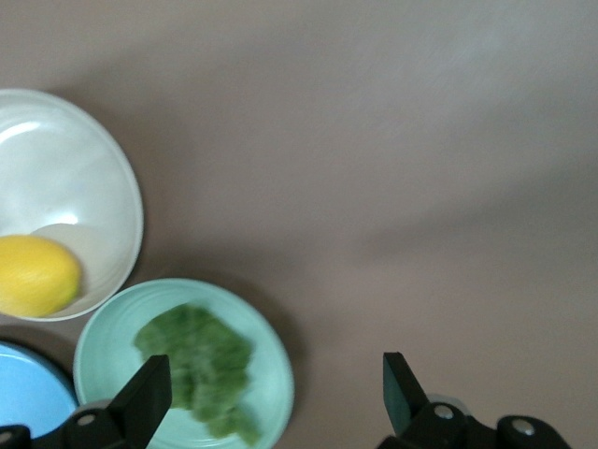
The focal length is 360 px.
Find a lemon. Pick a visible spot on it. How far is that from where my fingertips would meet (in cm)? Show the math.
Where the fingertips would meet: at (277, 357), depth ≈ 16.4 cm
Lemon: at (40, 271), depth ≈ 29.0 cm
Forward = object depth - fingertip depth = 29.0 - 16.4 = 12.6 cm
Right of the fingertips ≈ -20.1 cm
Down from the fingertips ≈ -2.3 cm
Distance = sqrt(forward^2 + right^2 + down^2) = sqrt(12.6^2 + (-20.1)^2 + (-2.3)^2) = 23.8 cm
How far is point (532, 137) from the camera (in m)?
0.279
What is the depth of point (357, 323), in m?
0.316
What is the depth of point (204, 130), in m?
0.297
